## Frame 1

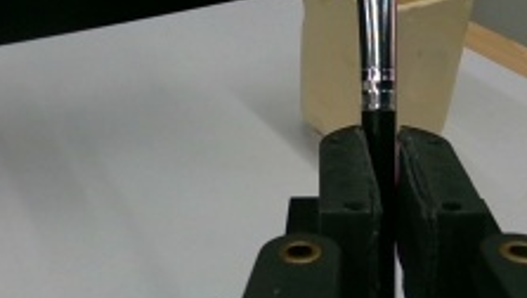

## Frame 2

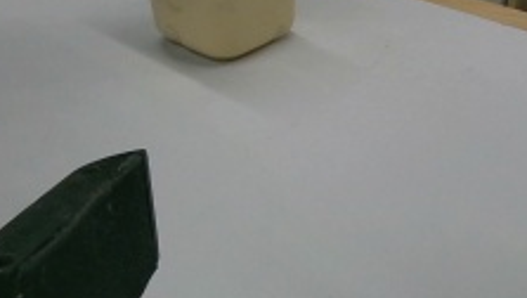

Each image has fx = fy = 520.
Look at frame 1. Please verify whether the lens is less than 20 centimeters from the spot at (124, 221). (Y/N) N
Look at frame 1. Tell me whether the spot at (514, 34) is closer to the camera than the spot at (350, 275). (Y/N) N
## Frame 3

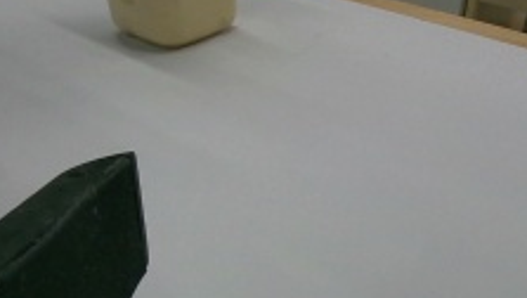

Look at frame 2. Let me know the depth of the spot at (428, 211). about 22.6 centimeters
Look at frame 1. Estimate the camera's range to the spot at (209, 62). about 43.9 centimeters
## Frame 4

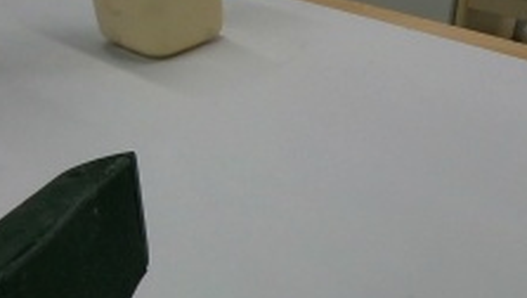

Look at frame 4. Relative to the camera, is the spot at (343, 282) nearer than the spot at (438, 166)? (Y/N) Y
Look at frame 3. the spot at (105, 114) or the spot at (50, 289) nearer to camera the spot at (50, 289)
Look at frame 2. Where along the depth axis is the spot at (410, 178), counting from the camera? about 24.5 centimeters
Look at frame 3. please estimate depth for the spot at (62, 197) about 7.9 centimeters
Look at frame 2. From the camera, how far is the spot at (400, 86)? about 31.9 centimeters
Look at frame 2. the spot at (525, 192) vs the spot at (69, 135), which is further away the spot at (69, 135)
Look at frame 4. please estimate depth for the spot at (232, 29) about 46.8 centimeters
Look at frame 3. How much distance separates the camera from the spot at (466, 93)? about 33.6 centimeters
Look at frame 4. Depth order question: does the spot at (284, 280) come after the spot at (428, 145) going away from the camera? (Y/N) N
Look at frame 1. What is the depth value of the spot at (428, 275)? about 7.3 centimeters
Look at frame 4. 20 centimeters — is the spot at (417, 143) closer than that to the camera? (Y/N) N
